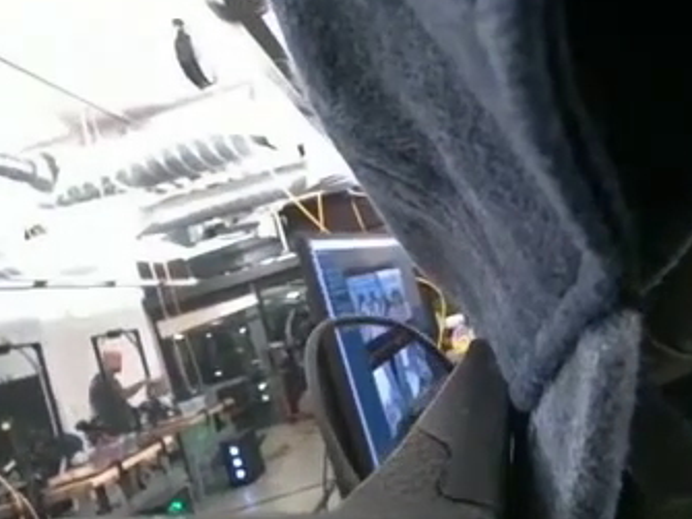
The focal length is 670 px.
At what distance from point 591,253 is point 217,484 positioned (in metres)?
5.879

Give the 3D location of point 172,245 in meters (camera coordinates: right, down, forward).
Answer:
(-1.422, -0.124, 5.948)

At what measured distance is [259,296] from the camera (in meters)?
5.881

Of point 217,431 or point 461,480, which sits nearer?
point 461,480

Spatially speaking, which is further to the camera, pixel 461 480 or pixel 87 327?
pixel 87 327

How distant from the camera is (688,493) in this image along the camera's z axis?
0.056 metres

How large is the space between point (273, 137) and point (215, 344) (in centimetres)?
177.7

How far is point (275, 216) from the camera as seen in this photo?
19.609 ft

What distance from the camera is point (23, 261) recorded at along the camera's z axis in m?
5.692

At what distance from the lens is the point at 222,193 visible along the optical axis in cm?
585.5

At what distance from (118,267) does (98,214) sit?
48.7 cm

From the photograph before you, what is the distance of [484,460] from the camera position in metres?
0.066

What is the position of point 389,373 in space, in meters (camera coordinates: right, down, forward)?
(0.090, 0.225, 1.336)

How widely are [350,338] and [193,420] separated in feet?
15.703

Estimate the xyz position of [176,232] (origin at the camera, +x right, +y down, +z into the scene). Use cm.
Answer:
(-139.6, -23.0, 597.5)

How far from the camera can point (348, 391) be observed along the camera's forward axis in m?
1.150

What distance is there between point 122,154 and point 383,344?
14.897ft

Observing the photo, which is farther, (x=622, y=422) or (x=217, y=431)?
(x=217, y=431)

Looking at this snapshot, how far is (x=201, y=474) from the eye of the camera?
556.2 cm

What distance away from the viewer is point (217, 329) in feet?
19.140
